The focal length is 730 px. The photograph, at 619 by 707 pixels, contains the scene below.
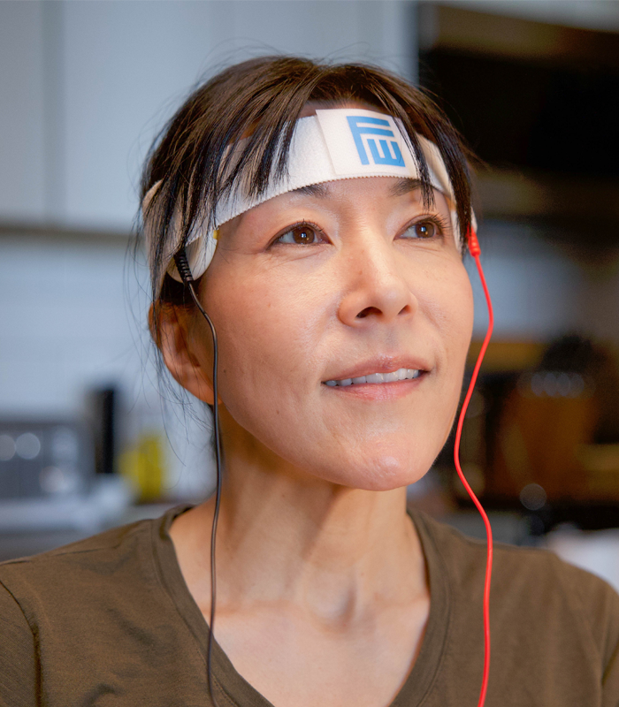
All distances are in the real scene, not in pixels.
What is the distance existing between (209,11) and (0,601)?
2.02 m

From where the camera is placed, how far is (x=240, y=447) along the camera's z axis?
896 millimetres

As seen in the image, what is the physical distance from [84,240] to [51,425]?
62 cm

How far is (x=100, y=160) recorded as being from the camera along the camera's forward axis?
7.16 feet

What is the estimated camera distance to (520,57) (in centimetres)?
232

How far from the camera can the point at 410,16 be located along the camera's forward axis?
92.0 inches

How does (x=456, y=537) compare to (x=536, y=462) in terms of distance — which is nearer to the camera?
(x=456, y=537)

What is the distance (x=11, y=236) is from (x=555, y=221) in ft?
6.05

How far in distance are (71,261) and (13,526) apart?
0.90 metres

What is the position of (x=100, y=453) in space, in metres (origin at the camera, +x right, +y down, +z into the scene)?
(-0.66, 0.32, 2.32)

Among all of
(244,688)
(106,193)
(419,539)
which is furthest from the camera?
(106,193)

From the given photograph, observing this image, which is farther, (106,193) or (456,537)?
(106,193)

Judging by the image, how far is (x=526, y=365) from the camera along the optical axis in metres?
2.60

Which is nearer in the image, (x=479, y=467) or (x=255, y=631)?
(x=255, y=631)

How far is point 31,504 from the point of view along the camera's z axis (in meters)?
2.00

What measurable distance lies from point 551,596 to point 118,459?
167 cm

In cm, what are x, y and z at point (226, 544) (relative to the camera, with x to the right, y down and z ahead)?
(-10, 23, 88)

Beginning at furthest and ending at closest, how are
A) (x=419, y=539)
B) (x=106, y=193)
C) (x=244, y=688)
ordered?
(x=106, y=193)
(x=419, y=539)
(x=244, y=688)

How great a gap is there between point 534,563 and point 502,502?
4.24ft

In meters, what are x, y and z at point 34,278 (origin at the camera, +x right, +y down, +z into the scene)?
(-0.89, -0.24, 2.38)

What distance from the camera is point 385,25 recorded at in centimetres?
238

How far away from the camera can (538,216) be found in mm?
2488

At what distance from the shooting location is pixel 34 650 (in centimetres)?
75
